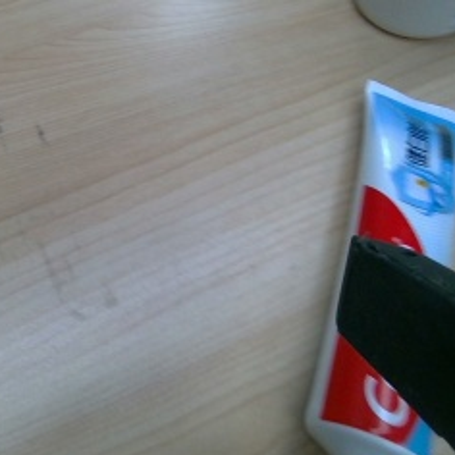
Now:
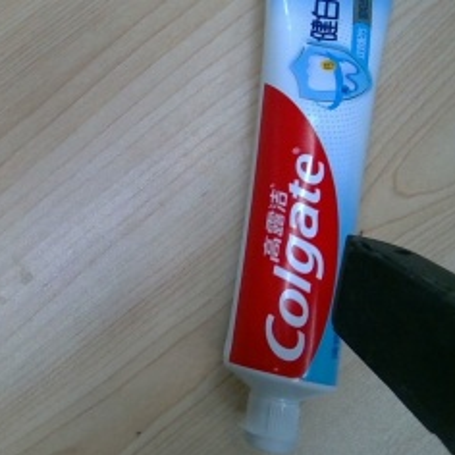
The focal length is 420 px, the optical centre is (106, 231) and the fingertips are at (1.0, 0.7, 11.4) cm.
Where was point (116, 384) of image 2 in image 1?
[181, 430]
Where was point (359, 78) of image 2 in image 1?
[447, 199]
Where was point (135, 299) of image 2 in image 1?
[215, 348]
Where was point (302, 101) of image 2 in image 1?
[401, 203]
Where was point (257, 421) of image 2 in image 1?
out of view
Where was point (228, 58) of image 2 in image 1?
[325, 164]
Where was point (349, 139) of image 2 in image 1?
[443, 244]
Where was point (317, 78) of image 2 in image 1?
[413, 189]
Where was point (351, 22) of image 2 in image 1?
[439, 157]
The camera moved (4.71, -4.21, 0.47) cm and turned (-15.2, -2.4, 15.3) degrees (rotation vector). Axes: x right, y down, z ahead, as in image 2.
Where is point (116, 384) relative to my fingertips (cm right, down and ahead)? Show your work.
Same point in image 1: (181, 430)
Lens distortion: small
Without the rotation = (181, 430) rotated by (15.2, 2.4, -15.3) degrees = (225, 282)
Parallax in x = 225 − 116 = 109 px
Pixels from centre = 225 − 106 = 119 px
Depth = (focal length × move right − pixels from centre × move ahead) / parallax = (420 × 4.71 − 119 × 0.47) / 109 = (1978.2 − 55.93) / 109 = 1922.27 / 109 = 17.6 cm
Right of the camera = (x − centre x) × depth / focal length = (116 − 106) × 17.6 / 420 = 0.4 cm
Down from the camera = (y − centre y) × depth / focal length = (384 − 231) × 17.6 / 420 = 6.4 cm
Offset = (right, down, depth) − fingertips = (0.4, 6.4, 17.6) − (1.0, 0.7, 11.4) = (-0.6, 5.7, 6.2) cm
Between the fingers? no
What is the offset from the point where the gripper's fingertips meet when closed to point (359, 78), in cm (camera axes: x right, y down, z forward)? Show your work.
Same point in image 1: (447, 199)
Lens distortion: small
Without the rotation = (447, 199) rotated by (15.2, 2.4, -15.3) degrees = (471, -27)
Parallax in x = 471 − 359 = 112 px
Pixels from centre = 471 − 106 = 365 px
Depth = (focal length × move right − pixels from centre × move ahead) / parallax = (420 × 4.71 − 365 × 0.47) / 112 = (1978.2 − 171.55) / 112 = 1806.65 / 112 = 16.1 cm
Right of the camera ≈ 9.8 cm
Down from the camera ≈ -6.0 cm
Offset = (right, down, depth) − fingertips = (9.8, -6.0, 16.1) − (1.0, 0.7, 11.4) = (8.8, -6.7, 4.7) cm
Between the fingers? no
